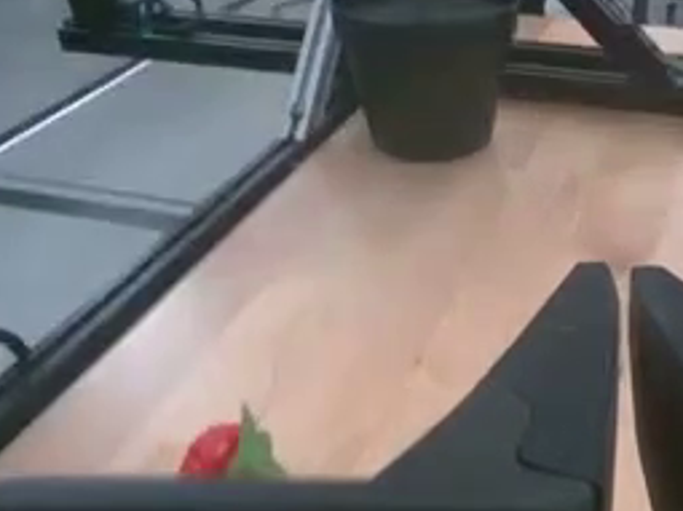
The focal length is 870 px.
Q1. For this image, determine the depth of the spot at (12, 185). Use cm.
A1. 241.3 cm

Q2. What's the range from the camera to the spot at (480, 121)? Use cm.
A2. 55.5 cm

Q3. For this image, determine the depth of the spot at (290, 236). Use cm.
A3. 50.8 cm

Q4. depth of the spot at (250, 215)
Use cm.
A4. 53.6 cm

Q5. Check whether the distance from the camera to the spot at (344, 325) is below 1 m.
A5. yes

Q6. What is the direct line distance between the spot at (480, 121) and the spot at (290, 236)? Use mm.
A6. 146 mm

